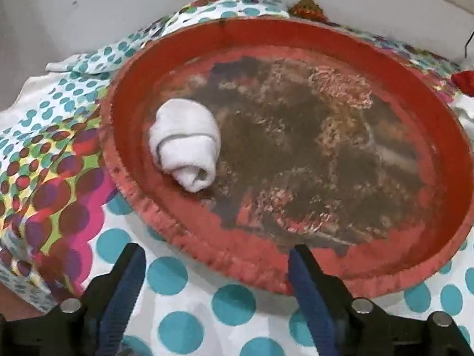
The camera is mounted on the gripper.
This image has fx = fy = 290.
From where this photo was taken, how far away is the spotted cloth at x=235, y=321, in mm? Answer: I'd estimate 142 mm.
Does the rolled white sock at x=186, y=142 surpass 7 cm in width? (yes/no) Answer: No
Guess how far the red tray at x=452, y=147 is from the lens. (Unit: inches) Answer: The depth is 8.0 in.
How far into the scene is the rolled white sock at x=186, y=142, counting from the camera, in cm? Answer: The camera is 18.5 cm from the rolled white sock at x=186, y=142.
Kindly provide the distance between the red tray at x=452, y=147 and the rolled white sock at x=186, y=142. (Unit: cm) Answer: Around 24.1 cm, point to point.
